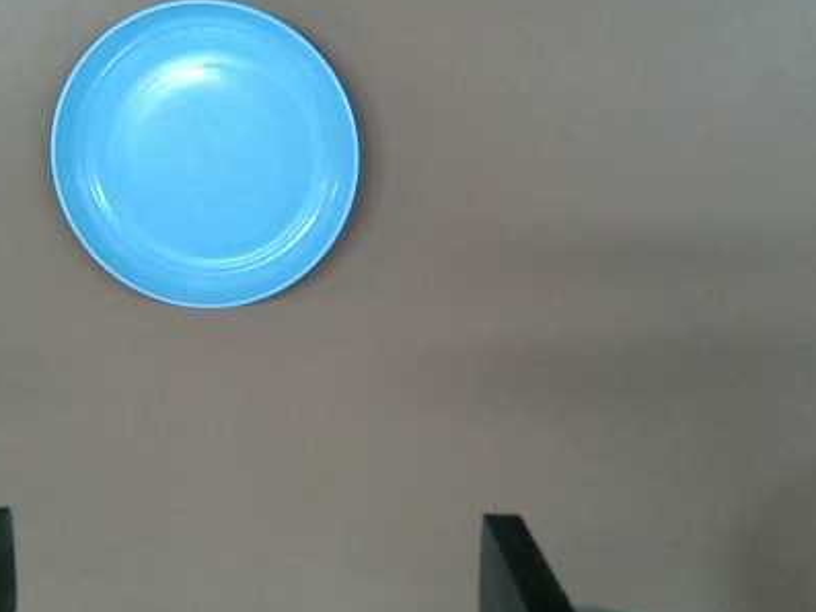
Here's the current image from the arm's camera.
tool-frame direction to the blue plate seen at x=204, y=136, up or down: Up.
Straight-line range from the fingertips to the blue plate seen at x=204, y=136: 38.8 centimetres.
